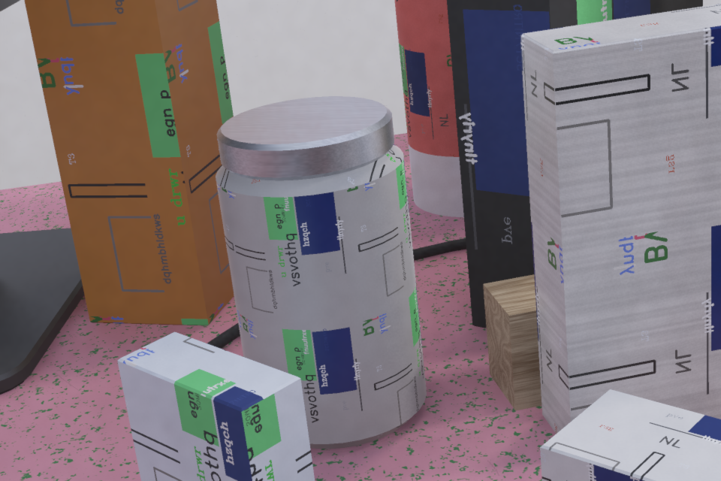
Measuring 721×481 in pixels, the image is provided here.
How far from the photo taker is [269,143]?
0.475 metres

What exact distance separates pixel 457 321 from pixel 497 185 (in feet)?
0.277

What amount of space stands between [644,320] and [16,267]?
1.354 feet

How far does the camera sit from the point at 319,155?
0.472 meters

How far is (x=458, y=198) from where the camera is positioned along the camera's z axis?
0.763m

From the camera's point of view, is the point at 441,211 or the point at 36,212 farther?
the point at 36,212

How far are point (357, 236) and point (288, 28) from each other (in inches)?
114.93

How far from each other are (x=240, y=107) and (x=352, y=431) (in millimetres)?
2873

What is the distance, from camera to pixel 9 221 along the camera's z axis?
855mm

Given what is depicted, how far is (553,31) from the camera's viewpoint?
1.521 ft

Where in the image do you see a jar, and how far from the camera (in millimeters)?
(325, 260), 484 millimeters

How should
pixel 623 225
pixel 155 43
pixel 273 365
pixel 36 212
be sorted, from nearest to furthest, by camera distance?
pixel 623 225 < pixel 273 365 < pixel 155 43 < pixel 36 212

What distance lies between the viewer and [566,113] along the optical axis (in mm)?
443

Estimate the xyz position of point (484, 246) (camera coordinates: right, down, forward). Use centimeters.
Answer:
(6.1, 0.3, 59.6)

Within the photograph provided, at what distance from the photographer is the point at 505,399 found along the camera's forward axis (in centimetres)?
54.6

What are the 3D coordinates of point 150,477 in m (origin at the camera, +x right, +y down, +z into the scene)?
(-0.078, 0.088, 0.451)

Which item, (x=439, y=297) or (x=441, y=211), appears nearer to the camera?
(x=439, y=297)

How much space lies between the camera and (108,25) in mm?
602
